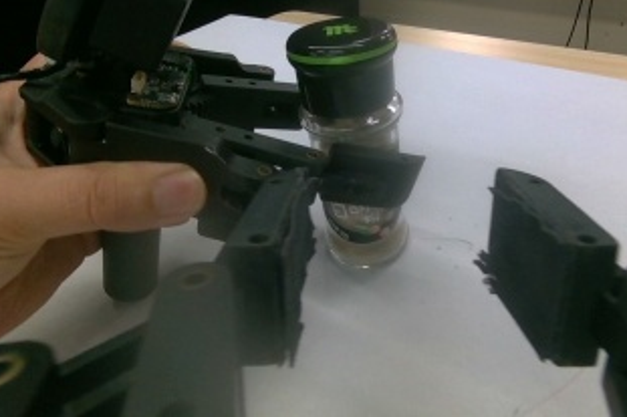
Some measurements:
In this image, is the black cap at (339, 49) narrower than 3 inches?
yes
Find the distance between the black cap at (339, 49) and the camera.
5.8 inches
